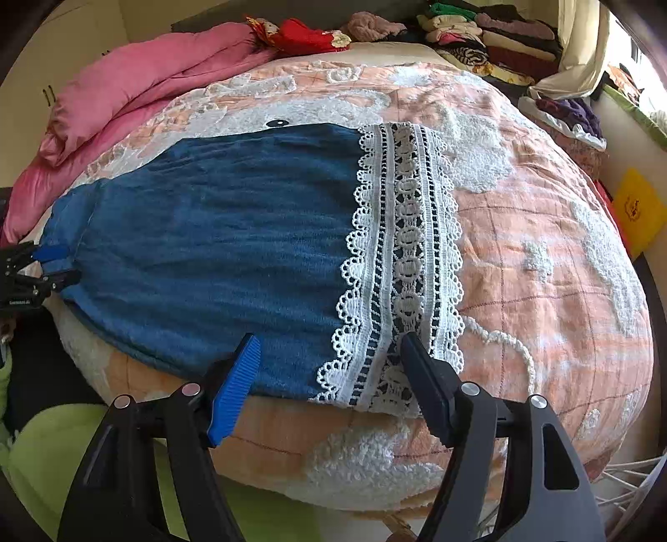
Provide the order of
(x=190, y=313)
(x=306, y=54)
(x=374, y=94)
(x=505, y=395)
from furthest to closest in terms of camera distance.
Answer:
(x=306, y=54), (x=374, y=94), (x=190, y=313), (x=505, y=395)

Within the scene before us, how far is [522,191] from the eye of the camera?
167 mm

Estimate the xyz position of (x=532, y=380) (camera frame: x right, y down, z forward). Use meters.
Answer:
(0.107, 0.057, 0.095)

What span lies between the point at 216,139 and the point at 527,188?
316 mm

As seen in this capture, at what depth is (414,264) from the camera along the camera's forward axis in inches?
5.07

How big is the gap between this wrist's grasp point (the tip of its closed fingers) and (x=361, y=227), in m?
0.069

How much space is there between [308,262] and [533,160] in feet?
0.876

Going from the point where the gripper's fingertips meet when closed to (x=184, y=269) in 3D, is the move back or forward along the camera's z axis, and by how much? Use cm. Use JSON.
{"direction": "forward", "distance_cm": 2.1}

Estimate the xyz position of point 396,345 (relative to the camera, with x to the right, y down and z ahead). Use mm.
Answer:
(31, 34, 116)

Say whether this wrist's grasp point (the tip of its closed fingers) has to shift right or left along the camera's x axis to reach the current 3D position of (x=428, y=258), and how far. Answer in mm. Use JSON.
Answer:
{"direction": "right", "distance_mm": 51}

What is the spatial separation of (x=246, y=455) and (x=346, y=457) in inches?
2.30

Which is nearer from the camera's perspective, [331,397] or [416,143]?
[331,397]

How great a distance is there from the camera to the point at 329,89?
0.344m

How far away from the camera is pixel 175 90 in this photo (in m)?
0.535

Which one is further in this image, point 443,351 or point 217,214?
point 217,214

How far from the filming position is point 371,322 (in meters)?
0.122

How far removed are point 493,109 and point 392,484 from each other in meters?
0.436

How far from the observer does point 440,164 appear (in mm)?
158

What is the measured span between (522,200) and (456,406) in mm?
183

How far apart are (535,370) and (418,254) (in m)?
0.095

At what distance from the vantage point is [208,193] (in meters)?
0.186

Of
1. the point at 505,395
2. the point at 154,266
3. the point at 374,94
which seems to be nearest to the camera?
the point at 505,395

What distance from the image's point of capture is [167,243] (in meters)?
0.164

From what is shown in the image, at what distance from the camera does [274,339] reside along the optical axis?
12.1cm

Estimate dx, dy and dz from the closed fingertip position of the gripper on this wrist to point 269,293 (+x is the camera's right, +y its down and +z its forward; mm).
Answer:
(-34, -26, 4)

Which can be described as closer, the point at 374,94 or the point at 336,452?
the point at 336,452

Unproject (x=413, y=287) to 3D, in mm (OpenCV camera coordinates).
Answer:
(42, 7, 124)
